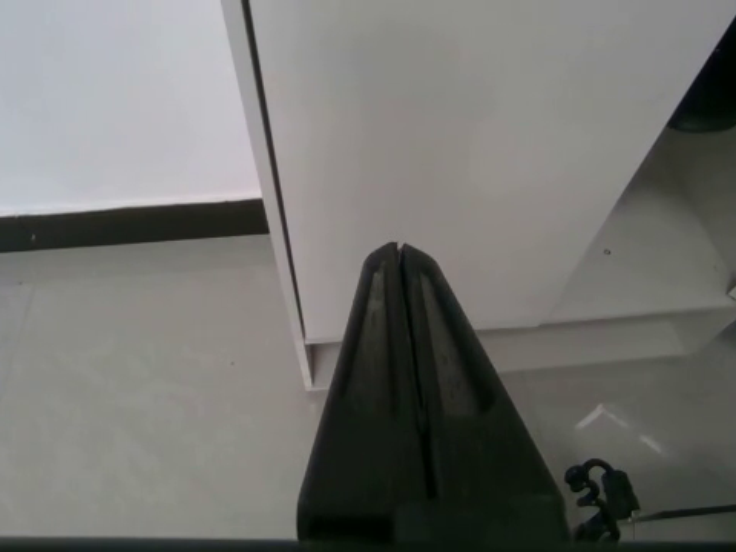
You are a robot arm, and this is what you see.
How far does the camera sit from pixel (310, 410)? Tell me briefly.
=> Somewhere near 62.4 cm.
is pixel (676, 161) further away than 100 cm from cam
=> No
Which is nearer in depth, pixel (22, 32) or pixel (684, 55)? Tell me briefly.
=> Pixel (684, 55) is the nearer one.
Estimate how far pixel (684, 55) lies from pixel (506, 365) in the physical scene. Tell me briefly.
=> Looks like 44.2 cm.
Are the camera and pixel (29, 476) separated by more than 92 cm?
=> No
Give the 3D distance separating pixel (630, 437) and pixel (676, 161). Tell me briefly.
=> About 36.1 cm apart.
